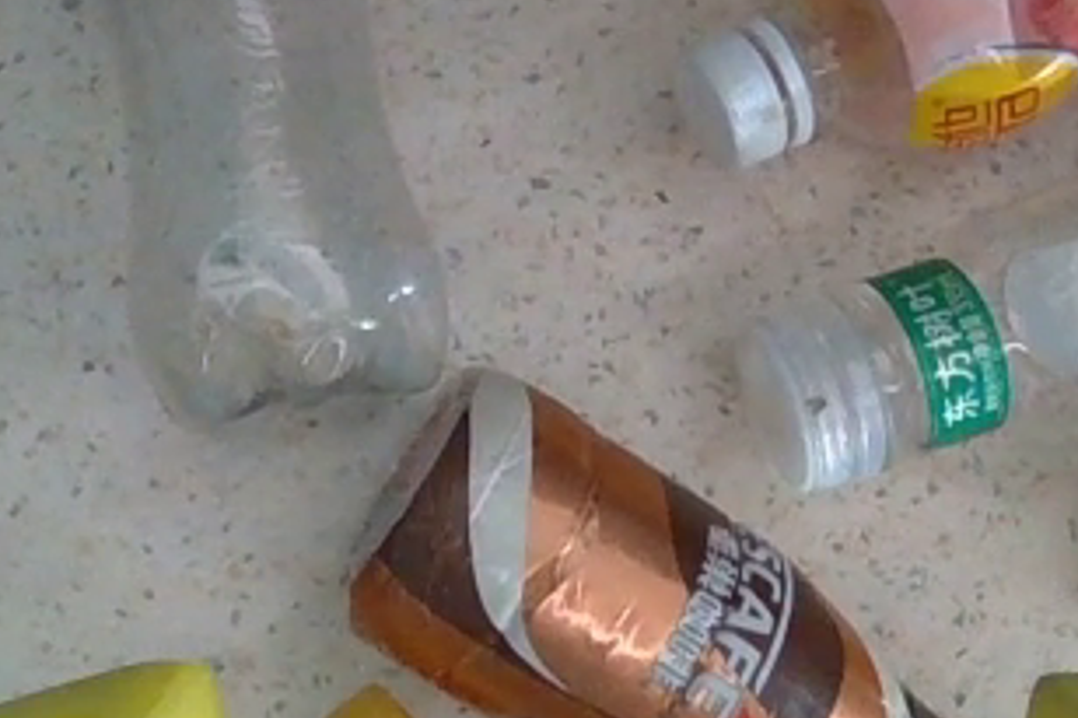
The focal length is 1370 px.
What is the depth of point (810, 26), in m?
0.297
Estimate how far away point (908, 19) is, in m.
0.281
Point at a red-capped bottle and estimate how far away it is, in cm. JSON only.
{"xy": [288, 278], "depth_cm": 25.1}
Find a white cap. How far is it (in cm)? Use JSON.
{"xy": [747, 89], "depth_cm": 28.3}
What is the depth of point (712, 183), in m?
0.330
